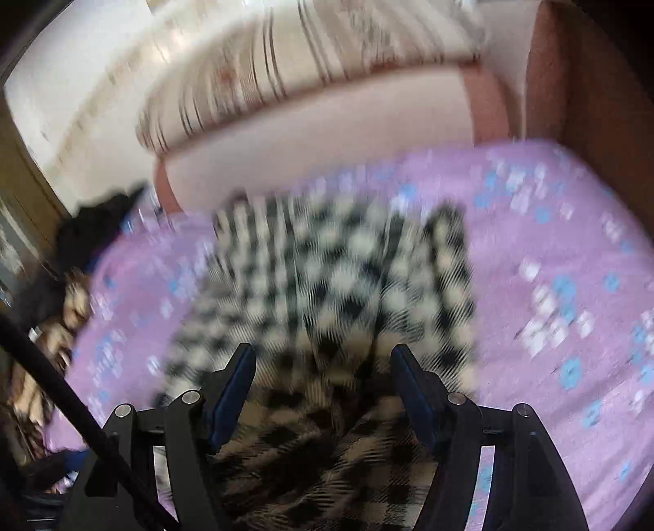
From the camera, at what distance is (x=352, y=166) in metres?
0.413

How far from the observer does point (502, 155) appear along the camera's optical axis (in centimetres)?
30.3

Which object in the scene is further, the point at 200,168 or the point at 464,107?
the point at 200,168

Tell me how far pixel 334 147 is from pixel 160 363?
430 mm

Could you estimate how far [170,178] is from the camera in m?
0.466

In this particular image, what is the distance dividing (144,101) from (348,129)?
1.592 ft

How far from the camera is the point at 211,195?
480mm

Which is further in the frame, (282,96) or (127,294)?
(127,294)

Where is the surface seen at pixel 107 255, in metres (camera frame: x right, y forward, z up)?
(-0.569, 0.481, 0.067)

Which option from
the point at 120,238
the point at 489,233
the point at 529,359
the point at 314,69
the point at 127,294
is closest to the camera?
the point at 529,359

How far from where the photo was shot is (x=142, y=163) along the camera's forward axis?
666mm

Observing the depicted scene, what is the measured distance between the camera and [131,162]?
0.658 metres

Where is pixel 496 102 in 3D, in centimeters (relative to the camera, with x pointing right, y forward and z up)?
(32.7, 29.5, 33.6)

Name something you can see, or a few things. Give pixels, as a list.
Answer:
- checked cloth (339, 286)
- flowered sheet (552, 253)
- striped pillow (286, 61)

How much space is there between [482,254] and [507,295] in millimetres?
50

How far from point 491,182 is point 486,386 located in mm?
267

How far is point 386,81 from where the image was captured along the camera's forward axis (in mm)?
309

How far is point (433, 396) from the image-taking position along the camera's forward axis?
0.250 ft
